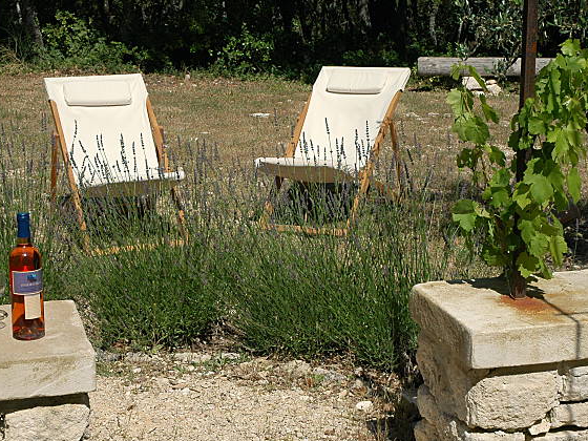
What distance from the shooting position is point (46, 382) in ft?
7.75

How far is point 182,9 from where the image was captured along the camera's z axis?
16.2 meters

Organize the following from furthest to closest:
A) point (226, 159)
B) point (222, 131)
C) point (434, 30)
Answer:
point (434, 30), point (222, 131), point (226, 159)

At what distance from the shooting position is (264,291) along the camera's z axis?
149 inches

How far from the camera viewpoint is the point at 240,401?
3499 mm

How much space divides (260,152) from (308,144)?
1.92m

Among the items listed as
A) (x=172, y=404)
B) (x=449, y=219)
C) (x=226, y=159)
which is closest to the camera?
(x=172, y=404)

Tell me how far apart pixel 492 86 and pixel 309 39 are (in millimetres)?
5643

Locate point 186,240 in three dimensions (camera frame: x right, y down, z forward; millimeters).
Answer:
(-459, 87, 4038)

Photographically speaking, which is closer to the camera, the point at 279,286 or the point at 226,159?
the point at 279,286

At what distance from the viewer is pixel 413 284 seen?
3.63m

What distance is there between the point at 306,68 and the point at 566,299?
492 inches

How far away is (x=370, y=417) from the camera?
11.1 feet

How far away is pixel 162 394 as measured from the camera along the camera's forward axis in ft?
11.7

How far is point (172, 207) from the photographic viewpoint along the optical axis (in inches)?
201

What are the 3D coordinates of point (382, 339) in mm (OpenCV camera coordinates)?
(338, 454, 3612)

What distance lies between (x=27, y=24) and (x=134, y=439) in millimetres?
12742

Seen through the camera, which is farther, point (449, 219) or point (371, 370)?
point (449, 219)

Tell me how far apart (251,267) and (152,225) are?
525 millimetres

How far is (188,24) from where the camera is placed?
1511cm

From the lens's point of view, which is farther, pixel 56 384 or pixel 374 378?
pixel 374 378

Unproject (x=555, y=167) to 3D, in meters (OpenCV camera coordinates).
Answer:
(0.72, -0.15, 2.63)

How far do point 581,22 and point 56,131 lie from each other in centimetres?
293
